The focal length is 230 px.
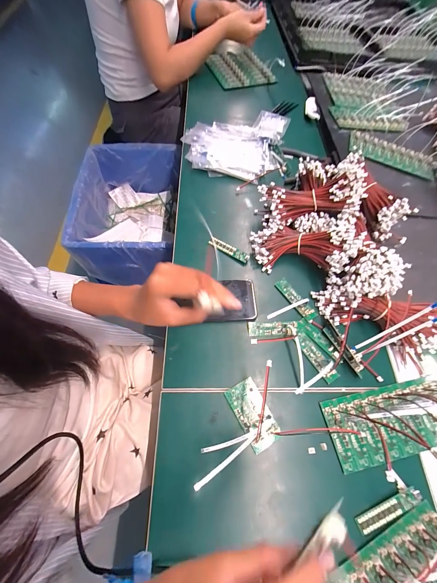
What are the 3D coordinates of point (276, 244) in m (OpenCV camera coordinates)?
(0.100, -0.080, 0.403)

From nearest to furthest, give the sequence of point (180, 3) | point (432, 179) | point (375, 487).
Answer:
1. point (375, 487)
2. point (432, 179)
3. point (180, 3)

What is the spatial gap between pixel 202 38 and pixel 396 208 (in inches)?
26.80

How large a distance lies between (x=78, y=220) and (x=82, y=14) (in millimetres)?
2005

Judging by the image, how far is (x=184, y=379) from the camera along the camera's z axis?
0.339m

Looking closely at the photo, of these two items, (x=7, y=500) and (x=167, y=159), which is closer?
(x=7, y=500)

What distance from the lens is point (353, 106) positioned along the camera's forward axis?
61.5cm

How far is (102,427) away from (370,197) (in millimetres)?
604

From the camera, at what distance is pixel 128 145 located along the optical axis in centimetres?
73.9

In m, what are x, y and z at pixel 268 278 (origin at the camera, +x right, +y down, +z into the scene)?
(0.089, -0.024, 0.415)

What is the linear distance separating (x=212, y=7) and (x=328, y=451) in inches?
41.73

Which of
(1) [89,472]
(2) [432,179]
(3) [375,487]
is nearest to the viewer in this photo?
(3) [375,487]

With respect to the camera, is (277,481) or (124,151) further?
(124,151)

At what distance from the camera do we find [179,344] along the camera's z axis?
355 millimetres

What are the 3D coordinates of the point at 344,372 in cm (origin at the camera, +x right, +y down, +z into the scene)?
(18.7, 12.1, 34.7)

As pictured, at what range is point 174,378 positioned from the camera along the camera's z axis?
1.111 ft

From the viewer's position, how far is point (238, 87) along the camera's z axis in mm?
637

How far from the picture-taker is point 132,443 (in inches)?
15.02

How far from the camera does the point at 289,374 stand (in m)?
0.352

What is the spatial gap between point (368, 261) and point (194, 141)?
1.416 ft

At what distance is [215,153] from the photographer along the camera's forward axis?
1.645 feet

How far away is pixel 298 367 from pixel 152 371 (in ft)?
0.968
